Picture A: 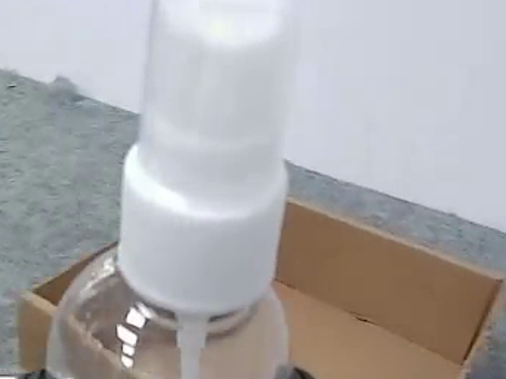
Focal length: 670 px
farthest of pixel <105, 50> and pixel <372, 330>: pixel <105, 50>
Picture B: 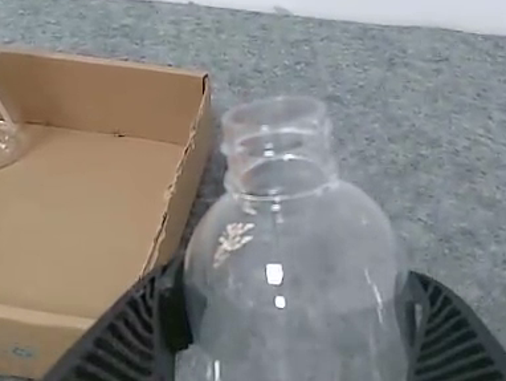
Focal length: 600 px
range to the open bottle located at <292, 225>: 114 millimeters
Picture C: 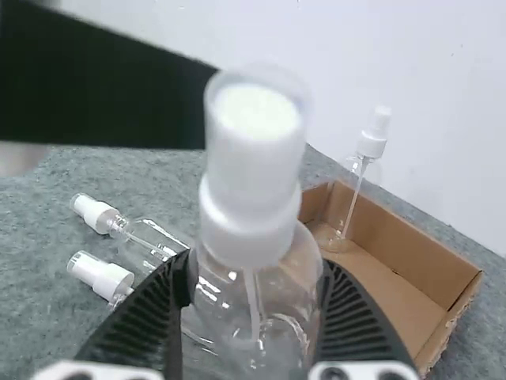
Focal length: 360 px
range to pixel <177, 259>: 116 millimeters
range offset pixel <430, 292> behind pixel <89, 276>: 78 millimeters
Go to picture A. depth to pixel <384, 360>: 334 millimeters
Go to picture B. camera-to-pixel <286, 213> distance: 115 millimeters
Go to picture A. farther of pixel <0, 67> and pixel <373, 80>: pixel <0, 67>
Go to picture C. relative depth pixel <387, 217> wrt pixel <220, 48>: -295 millimeters
